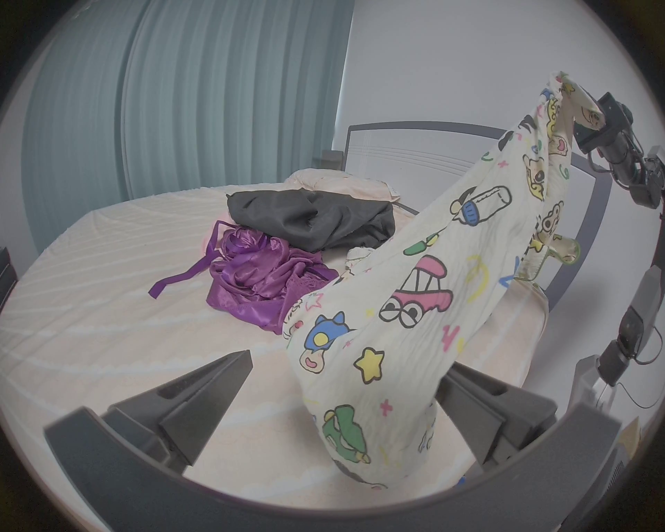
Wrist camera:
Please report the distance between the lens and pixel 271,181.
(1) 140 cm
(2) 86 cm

(1)

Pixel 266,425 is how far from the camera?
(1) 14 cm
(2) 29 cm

(1)

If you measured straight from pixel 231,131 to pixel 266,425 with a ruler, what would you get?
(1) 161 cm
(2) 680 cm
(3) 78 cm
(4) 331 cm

(1)

